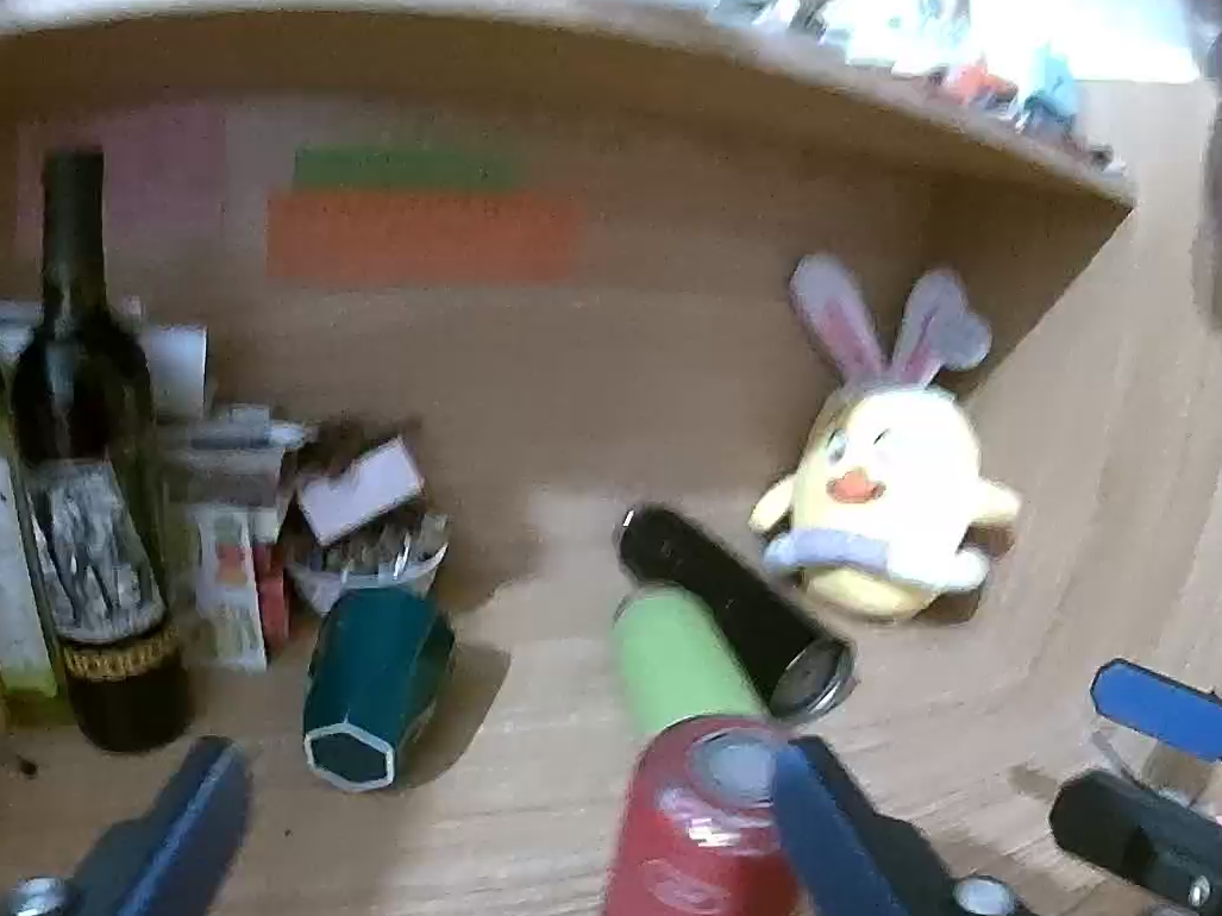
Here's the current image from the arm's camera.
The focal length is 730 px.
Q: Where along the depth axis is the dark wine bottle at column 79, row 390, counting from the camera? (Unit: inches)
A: 10.5 inches
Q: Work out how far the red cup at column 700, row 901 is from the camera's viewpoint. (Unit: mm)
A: 171 millimeters
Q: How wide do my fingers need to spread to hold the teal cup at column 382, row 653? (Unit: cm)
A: 6.3 centimeters
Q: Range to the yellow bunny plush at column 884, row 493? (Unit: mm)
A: 467 millimeters
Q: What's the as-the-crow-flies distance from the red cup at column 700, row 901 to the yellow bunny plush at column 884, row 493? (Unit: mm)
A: 388 millimeters
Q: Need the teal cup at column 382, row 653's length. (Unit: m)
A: 0.105 meters
